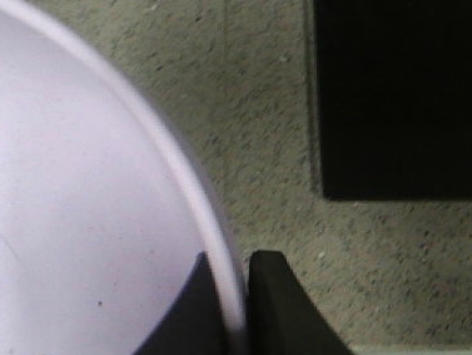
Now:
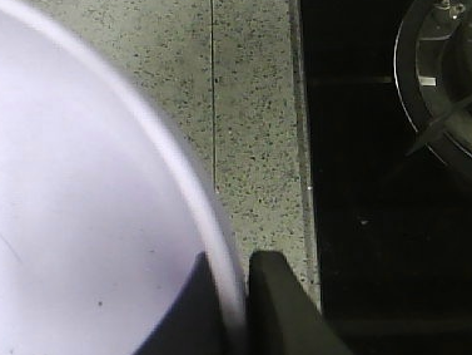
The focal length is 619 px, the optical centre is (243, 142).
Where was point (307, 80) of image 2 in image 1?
out of view
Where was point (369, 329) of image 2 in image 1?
[355, 73]
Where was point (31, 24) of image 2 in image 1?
moved
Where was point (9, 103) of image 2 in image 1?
moved
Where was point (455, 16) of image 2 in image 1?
out of view
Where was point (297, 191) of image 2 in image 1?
out of view
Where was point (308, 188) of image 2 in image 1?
out of view
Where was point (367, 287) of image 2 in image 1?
[355, 42]
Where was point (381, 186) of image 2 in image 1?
out of view
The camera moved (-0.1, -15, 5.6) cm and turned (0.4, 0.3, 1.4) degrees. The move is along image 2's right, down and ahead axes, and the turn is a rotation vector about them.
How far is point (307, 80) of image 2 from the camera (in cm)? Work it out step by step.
Match in image 1: out of view, so can't triangulate
Depth by eye ≈ 41.0 cm
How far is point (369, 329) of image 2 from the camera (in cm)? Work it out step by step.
Match in image 1: (355, 73)
Lens distortion: small
Corrected for the turn = (355, 73) rotated by (-0.4, -0.3, -1.4) degrees = (350, 75)
Parallax in y = 75 − 329 = -254 px
Pixels from centre = 75 − 142 = -67 px
Depth = (focal length × move down − pixels from centre × move ahead) ÷ parallax = (619 × (-15) − (-67) × 5.6) ÷ (-254) = (-9285 − (-375.2)) ÷ (-254) = -8909.8 ÷ (-254) = 35.1 cm
